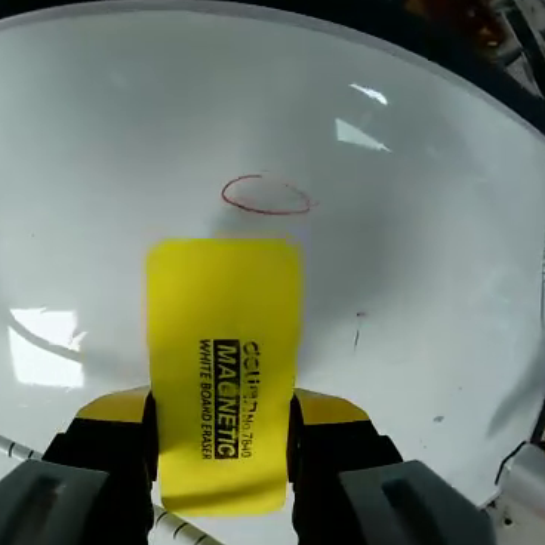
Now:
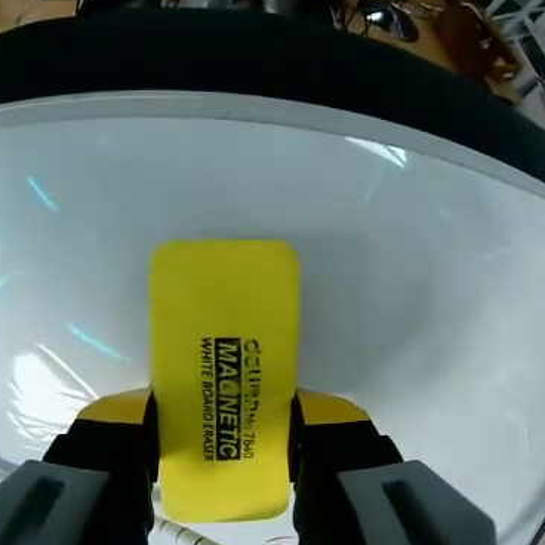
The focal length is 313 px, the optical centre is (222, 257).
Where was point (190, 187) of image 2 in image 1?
[289, 58]
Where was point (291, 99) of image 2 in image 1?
[337, 24]
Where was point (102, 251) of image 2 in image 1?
[239, 84]
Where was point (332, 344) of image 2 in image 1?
[376, 153]
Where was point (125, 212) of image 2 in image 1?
[251, 66]
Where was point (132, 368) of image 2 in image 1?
[262, 153]
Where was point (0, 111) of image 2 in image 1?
[135, 3]
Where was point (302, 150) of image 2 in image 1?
[347, 50]
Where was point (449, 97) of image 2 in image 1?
[431, 37]
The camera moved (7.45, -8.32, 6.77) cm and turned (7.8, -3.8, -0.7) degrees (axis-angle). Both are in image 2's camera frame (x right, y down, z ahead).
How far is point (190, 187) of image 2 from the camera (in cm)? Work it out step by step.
In image 1: (289, 58)
Lens distortion: too large to triangulate
Estimated depth ~ 13.0 cm
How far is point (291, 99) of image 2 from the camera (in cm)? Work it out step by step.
In image 1: (337, 24)
Lens distortion: too large to triangulate
Estimated depth ~ 14.0 cm
